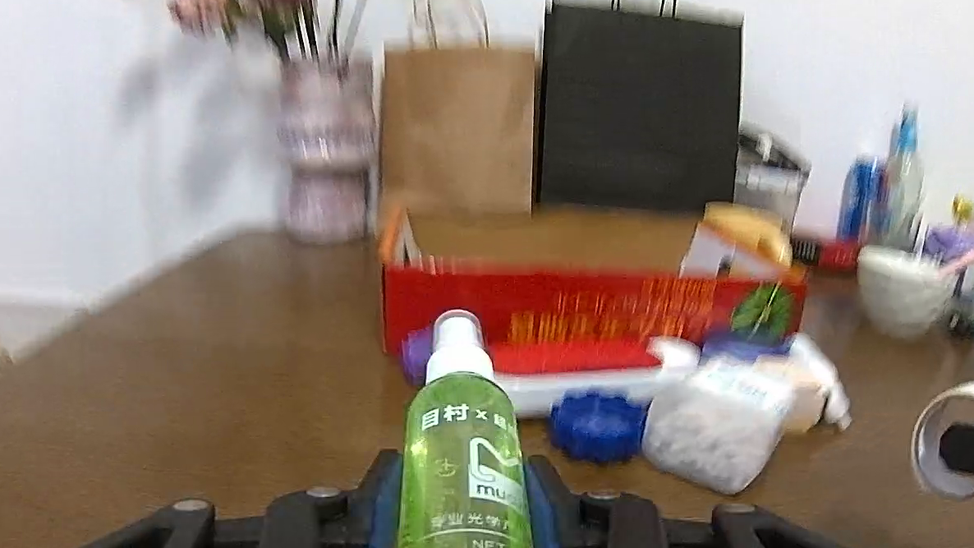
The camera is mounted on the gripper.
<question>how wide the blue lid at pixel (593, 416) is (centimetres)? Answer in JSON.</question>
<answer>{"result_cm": 5.2}</answer>
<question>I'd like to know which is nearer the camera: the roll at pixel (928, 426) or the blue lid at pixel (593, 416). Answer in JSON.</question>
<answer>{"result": "roll"}</answer>
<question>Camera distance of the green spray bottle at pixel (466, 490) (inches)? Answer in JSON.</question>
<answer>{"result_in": 5.3}</answer>
